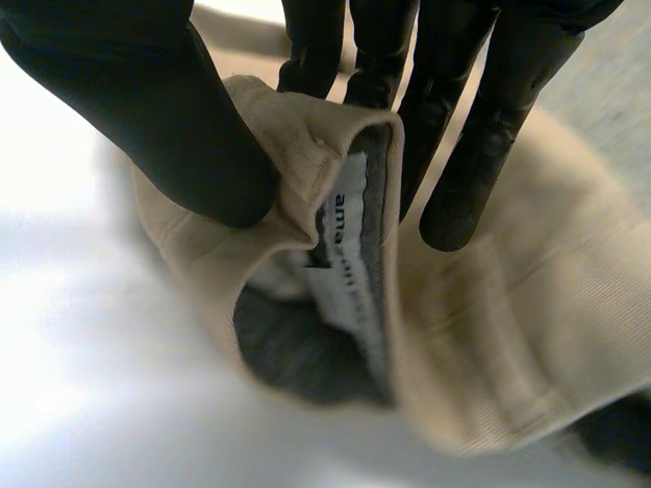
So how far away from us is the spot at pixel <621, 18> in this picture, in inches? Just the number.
25.5

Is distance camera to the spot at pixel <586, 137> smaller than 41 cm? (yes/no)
No

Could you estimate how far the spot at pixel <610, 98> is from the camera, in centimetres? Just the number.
65.8

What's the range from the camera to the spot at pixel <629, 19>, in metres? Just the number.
0.639

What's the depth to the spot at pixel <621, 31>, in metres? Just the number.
0.648

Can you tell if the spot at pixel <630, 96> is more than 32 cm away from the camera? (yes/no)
Yes

